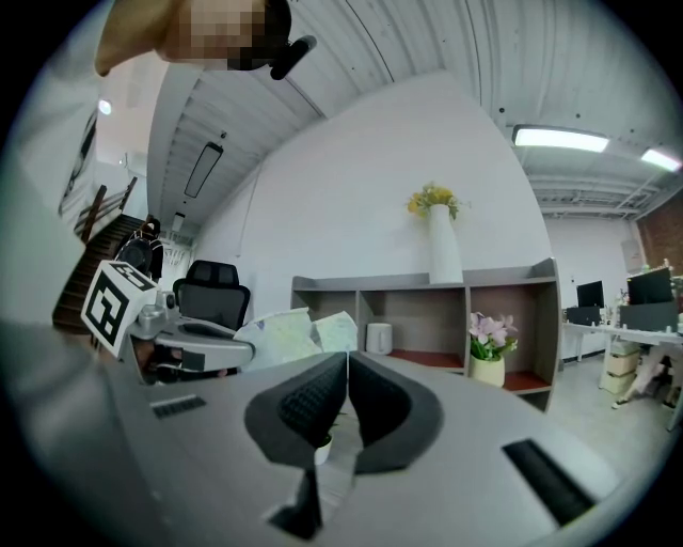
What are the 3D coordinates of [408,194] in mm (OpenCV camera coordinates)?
(261, -313, 599)

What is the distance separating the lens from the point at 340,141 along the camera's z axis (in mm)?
899

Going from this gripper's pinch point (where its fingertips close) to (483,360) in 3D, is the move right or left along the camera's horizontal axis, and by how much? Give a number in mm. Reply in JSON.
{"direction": "right", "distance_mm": 350}

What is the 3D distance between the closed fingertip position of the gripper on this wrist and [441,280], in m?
0.381

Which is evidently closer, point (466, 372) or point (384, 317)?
point (466, 372)

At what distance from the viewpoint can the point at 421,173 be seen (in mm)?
583

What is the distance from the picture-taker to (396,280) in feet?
1.823

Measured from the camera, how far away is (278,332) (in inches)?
6.48

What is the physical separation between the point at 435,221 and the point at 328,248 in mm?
486

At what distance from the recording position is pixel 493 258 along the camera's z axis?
0.403m

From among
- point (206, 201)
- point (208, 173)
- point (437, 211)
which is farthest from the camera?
point (206, 201)

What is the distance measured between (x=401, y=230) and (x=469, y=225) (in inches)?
9.53

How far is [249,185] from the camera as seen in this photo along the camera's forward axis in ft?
5.317

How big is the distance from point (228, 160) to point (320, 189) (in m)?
1.784

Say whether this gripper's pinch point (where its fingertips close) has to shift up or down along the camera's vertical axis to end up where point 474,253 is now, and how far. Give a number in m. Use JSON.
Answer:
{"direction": "up", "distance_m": 0.111}

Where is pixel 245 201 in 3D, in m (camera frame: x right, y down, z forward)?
(-1.083, -0.773, 1.536)

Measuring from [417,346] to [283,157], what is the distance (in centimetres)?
177.0

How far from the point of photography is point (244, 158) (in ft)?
5.228

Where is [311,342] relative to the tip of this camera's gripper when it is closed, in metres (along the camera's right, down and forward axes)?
(-0.032, 0.030, 0.071)

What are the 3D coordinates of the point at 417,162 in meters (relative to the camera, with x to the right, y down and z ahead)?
(0.324, -0.479, 0.598)

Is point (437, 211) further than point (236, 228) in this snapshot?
No

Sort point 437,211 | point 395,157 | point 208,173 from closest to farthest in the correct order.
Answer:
point 437,211 → point 395,157 → point 208,173

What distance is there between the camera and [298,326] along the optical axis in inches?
7.10

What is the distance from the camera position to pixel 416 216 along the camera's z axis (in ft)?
1.857

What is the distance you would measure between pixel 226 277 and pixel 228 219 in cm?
125.2

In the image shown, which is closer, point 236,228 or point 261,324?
point 261,324

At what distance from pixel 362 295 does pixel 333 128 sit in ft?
4.147
